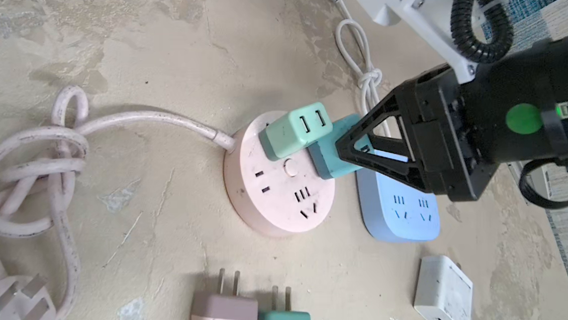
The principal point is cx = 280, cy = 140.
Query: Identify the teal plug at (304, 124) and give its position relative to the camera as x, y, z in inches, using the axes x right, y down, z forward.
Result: (1.2, -0.3, 9.9)
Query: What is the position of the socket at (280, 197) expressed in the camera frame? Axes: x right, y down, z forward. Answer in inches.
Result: (0.5, 1.9, 10.8)
